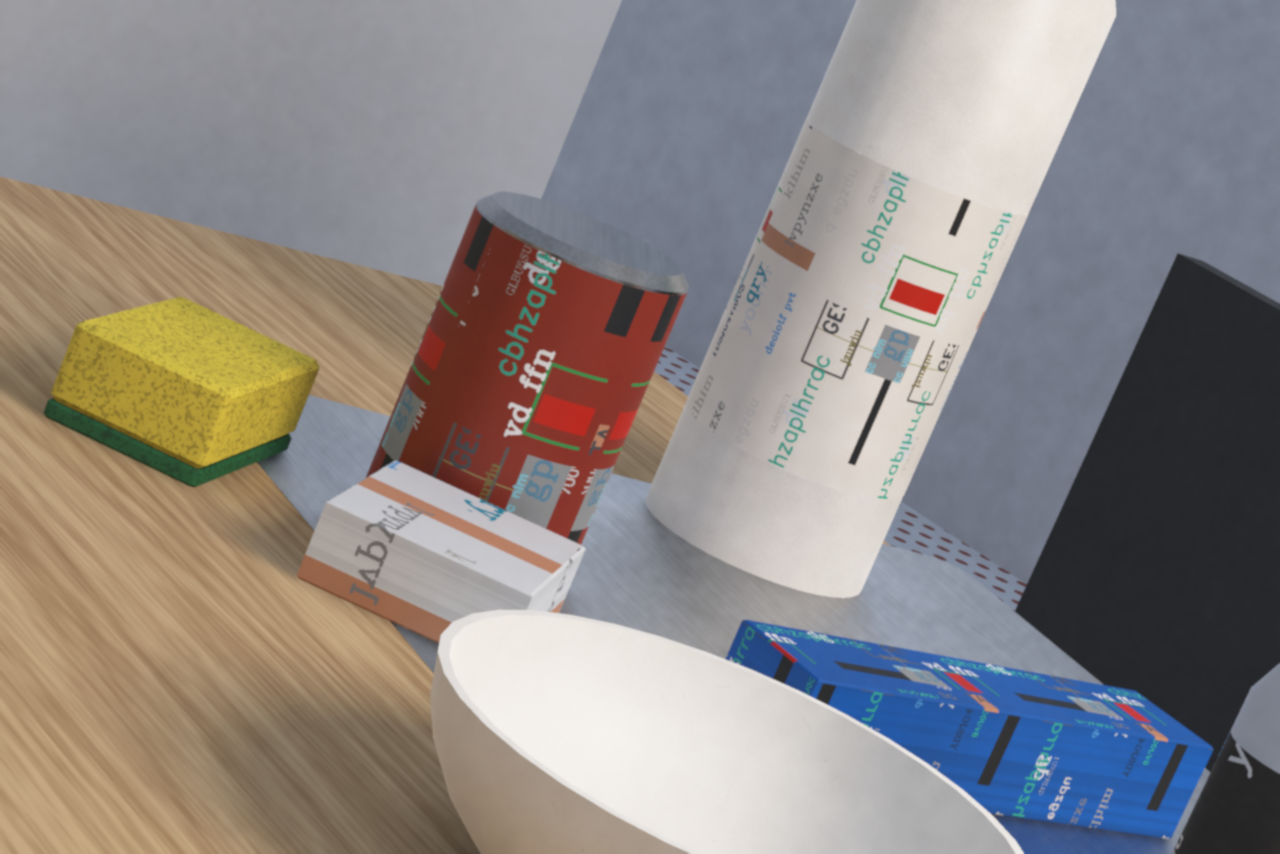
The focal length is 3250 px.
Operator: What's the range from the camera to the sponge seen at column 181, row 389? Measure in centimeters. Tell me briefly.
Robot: Roughly 100.3 cm from the viewpoint.
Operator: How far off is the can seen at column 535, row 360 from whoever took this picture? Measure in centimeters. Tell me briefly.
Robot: That's 102.3 cm.
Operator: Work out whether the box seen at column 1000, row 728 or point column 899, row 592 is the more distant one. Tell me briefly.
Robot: Point column 899, row 592 is the more distant one.
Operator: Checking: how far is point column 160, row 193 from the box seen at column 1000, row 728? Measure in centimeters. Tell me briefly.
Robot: Roughly 57.7 cm in a straight line.
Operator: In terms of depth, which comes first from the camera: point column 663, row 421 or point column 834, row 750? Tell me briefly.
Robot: That's point column 834, row 750.
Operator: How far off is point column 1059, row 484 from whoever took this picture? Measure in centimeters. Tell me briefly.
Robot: 539.7 cm or so.
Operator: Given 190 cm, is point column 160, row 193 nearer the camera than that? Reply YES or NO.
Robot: YES
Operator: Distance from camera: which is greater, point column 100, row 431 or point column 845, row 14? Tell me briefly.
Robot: Point column 845, row 14, by depth.
